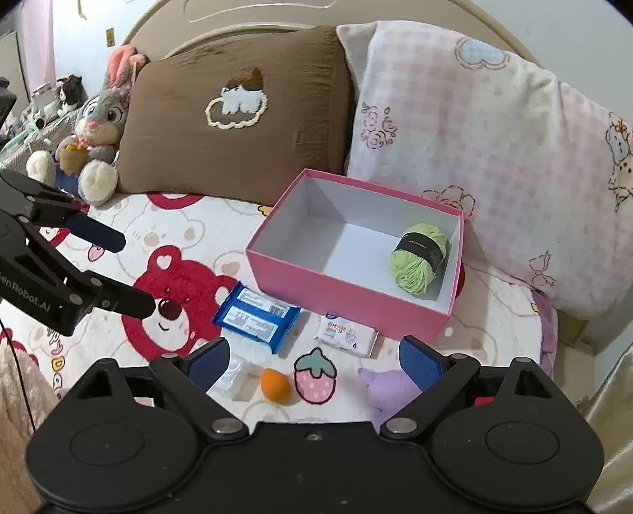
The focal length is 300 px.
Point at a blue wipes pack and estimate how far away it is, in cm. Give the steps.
Pixel: (258, 316)
Opposite edges: (245, 336), (266, 295)
Size in pixels = sqrt((266 - 245)^2 + (336 - 295)^2) = 46 px
Real size: about 7.2 cm
Distance from the camera = focal length * real size / size in pixels = 300 * 7.2 / 46 = 47.0 cm
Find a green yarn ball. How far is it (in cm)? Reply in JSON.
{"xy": [410, 270], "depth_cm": 43.6}
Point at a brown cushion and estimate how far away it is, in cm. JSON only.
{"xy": [172, 150], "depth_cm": 57.1}
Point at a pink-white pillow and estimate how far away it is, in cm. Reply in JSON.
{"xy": [458, 122], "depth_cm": 35.5}
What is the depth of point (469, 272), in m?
0.49
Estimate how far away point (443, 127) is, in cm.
37.1
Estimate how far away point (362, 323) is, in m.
0.42
